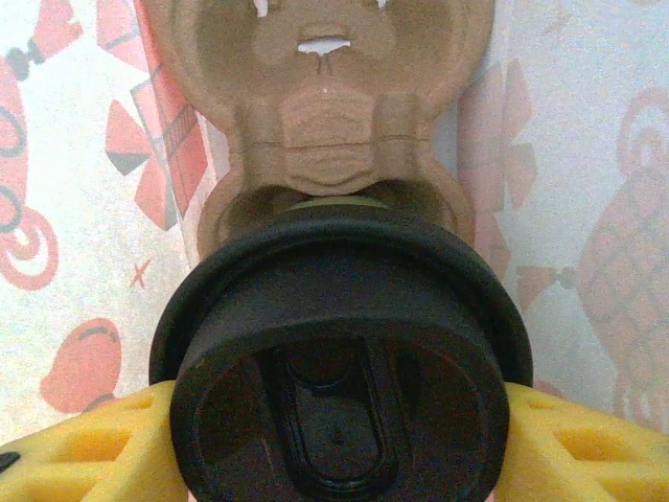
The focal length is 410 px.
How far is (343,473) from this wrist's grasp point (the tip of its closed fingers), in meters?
0.014

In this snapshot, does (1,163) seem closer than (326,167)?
Yes

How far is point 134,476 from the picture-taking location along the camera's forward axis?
0.065 metres

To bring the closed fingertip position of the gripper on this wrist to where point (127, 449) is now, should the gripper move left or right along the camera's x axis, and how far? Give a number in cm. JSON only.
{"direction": "left", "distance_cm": 3.5}

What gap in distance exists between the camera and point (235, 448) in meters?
0.078

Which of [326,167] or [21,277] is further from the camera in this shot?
[326,167]

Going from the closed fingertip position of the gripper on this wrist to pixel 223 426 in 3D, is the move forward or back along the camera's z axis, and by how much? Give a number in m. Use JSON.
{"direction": "back", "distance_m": 0.018}

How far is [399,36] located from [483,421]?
131 mm

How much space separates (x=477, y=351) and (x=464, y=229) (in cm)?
8.7

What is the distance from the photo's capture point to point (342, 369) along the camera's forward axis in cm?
8.0

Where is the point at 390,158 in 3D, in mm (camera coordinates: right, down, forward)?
(19, -33, 140)

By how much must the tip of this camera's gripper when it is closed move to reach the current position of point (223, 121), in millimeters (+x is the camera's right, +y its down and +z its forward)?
(-39, -79, 42)

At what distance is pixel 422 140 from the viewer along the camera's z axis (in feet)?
0.457

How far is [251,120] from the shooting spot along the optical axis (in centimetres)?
13.6

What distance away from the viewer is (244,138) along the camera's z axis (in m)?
0.137

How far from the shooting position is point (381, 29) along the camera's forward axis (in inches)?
5.93

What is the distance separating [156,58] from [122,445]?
0.356ft

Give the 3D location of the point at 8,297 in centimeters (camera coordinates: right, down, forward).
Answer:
(-6.2, 0.8, 7.6)

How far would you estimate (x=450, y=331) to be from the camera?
0.066 metres

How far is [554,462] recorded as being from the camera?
64 millimetres

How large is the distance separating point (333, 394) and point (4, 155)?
0.077 metres

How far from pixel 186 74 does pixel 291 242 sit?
0.084 metres

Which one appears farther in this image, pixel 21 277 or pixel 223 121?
pixel 223 121

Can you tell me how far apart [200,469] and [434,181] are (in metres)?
0.112

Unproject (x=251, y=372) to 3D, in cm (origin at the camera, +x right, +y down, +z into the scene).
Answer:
(-1.5, 2.1, 7.3)
